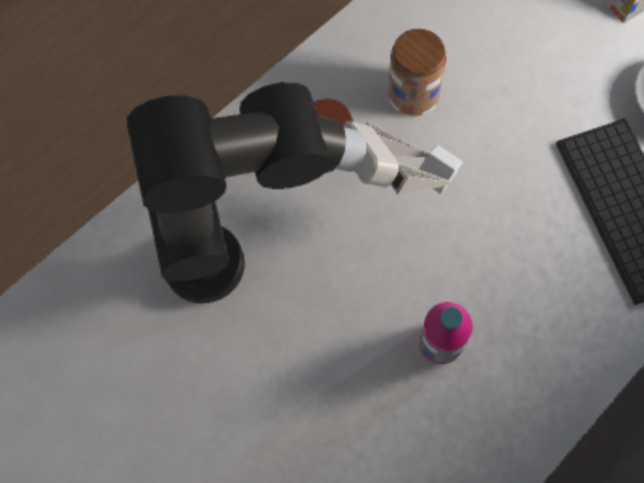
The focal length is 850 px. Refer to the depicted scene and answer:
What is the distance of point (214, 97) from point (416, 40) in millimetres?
1272

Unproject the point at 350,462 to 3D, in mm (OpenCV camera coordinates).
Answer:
(43, 323, 1258)

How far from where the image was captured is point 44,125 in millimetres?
2491

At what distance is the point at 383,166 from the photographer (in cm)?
111.3

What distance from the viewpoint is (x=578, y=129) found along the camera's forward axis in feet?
4.659

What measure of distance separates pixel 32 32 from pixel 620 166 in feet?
6.182

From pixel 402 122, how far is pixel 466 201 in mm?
177

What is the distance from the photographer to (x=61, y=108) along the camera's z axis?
8.228 ft

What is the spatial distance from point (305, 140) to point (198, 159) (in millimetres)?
149

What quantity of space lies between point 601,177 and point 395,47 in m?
0.401

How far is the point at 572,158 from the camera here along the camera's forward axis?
1.385 metres

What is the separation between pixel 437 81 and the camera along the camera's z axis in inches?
52.88

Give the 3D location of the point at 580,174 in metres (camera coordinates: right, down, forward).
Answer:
(0.426, -0.111, 1.375)

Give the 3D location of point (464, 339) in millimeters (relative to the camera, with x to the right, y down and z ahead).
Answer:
(201, 138, 1196)

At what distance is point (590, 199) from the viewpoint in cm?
136.3

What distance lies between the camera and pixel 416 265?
1.352m

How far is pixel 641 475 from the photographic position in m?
1.018
